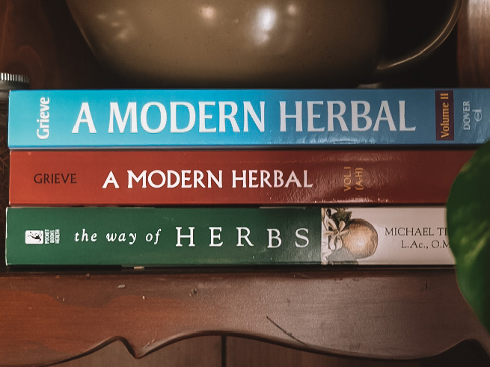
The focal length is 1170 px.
depth reading for the red book @ (236, 174)	51.9cm
camera-to-blue book @ (250, 117) distance	52.4cm
the green book @ (224, 238) camera range	51.1cm
distance the green book @ (224, 238) to the blue book @ (250, 117)	5.6cm
estimated depth of the spot at (296, 297)	49.2cm
the spot at (304, 294) camera depth	49.2cm
spatial distance the spot at (404, 220) to the red book @ (236, 174)	7.7cm
